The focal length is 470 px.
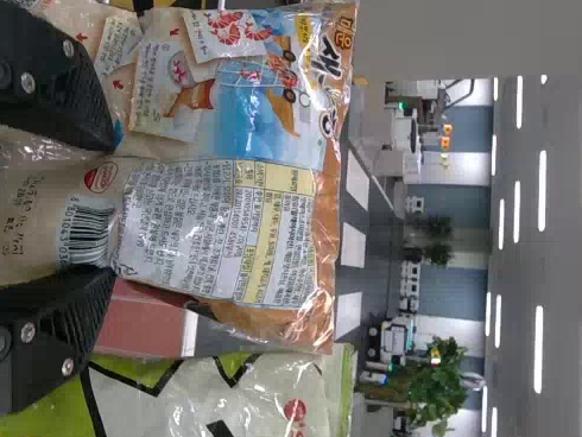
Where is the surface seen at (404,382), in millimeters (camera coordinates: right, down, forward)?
(1751, 2548, 7337)

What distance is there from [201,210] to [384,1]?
4.953ft

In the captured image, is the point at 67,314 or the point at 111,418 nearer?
the point at 67,314

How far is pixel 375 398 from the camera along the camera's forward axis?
712.7cm

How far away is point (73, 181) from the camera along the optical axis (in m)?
0.16

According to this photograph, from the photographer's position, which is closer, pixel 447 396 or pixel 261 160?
pixel 261 160

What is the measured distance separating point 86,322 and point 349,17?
0.501ft

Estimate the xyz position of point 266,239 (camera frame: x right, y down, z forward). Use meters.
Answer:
(-0.009, 0.007, 0.171)

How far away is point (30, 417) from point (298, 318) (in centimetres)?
10.9

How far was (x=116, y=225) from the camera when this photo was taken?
0.16 meters

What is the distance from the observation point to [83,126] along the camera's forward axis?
0.15 metres

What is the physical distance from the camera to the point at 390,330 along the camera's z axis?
316.09 inches

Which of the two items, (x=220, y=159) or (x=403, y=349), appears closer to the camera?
(x=220, y=159)

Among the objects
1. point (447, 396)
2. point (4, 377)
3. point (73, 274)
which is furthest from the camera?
point (447, 396)

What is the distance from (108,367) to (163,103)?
0.360 feet

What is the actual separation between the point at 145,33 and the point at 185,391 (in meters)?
0.14

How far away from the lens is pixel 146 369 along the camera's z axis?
0.19 meters

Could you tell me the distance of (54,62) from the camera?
5.18 inches

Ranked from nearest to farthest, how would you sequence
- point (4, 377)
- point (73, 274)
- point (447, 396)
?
1. point (4, 377)
2. point (73, 274)
3. point (447, 396)

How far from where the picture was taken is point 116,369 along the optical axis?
0.630ft

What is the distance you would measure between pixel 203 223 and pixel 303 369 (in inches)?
3.24

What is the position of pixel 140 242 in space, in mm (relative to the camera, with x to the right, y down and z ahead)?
(-52, 8, 160)

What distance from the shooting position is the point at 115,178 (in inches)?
6.49
